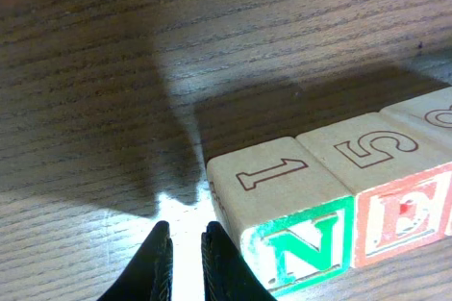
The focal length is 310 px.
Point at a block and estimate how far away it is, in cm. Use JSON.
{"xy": [284, 204], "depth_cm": 7.5}
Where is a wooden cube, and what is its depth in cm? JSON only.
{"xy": [446, 114], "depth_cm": 9.2}
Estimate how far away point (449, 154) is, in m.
0.078
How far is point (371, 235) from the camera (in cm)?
8.1
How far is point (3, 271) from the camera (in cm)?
9.8
